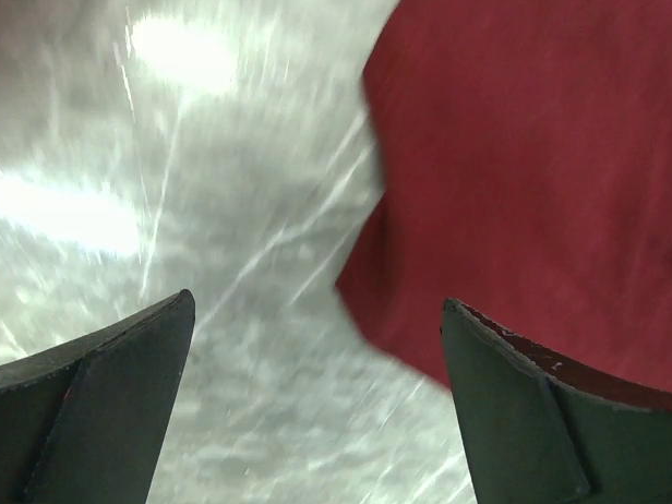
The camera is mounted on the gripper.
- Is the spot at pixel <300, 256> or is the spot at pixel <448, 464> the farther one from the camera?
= spot at pixel <448, 464>
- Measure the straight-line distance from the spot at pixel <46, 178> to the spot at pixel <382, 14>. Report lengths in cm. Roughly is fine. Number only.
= 17
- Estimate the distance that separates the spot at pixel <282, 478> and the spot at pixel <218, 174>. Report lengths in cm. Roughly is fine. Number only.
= 19
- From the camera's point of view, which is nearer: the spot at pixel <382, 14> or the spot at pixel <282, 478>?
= spot at pixel <382, 14>
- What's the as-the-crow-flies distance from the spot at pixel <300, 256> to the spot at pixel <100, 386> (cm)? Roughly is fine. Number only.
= 14
